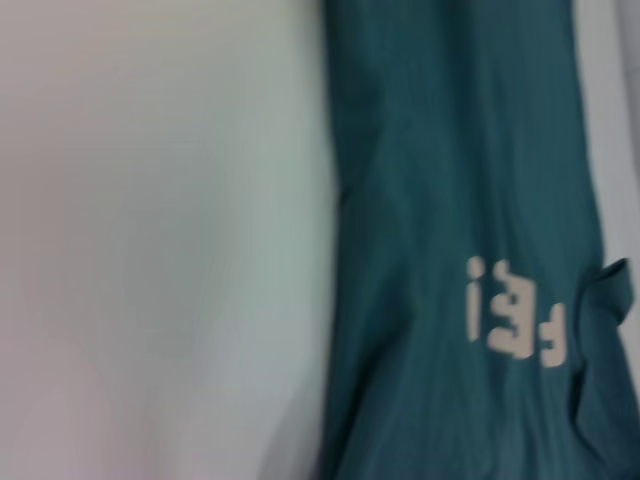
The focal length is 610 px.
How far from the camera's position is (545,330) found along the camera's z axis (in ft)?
1.49

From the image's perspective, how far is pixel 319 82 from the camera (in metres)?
0.28

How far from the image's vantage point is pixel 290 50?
10.33 inches

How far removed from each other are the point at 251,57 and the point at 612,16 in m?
1.06

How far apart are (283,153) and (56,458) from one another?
0.14 metres

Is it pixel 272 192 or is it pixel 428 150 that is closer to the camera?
pixel 272 192

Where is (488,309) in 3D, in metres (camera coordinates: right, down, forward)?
(0.107, 0.040, 0.373)

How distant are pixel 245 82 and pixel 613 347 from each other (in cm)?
42.5

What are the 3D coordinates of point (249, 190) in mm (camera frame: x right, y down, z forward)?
(-24, -20, 227)

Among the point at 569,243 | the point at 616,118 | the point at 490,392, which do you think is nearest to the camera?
the point at 490,392

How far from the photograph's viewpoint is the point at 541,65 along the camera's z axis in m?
0.59

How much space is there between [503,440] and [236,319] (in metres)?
0.20

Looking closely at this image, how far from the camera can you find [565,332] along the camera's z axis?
49.1cm

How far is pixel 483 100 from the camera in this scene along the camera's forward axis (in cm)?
38.3

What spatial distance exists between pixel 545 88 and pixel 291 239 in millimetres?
439

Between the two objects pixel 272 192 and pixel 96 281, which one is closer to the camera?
pixel 96 281

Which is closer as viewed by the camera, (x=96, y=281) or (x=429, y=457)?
(x=96, y=281)

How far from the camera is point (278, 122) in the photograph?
247mm

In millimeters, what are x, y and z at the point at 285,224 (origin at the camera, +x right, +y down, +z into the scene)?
(-11, -8, 240)

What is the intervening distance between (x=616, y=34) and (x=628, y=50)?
3.7 cm

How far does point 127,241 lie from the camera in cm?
18.1

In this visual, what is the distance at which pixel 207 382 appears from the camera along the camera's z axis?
196 mm

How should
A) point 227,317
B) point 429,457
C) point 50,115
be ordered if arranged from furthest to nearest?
point 429,457
point 227,317
point 50,115
